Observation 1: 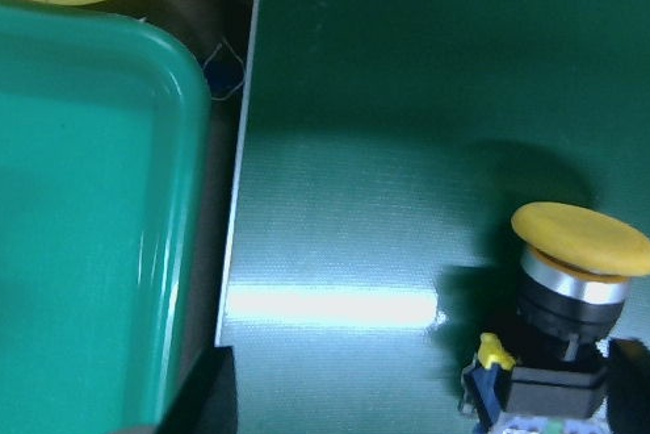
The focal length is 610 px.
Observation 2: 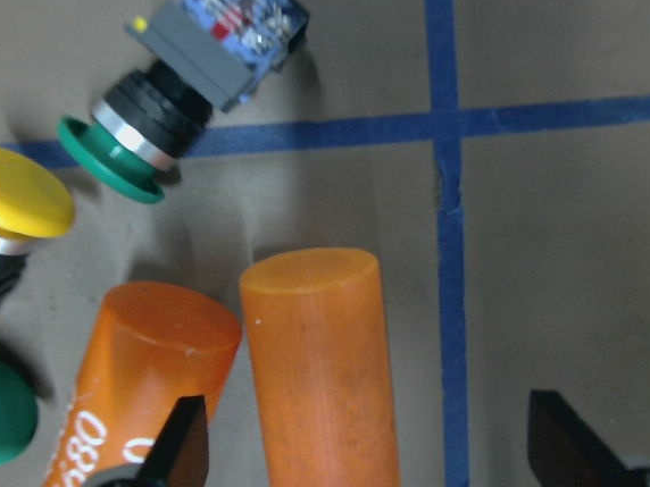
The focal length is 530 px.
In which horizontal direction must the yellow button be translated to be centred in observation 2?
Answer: Right.
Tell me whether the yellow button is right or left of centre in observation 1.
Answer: Right.
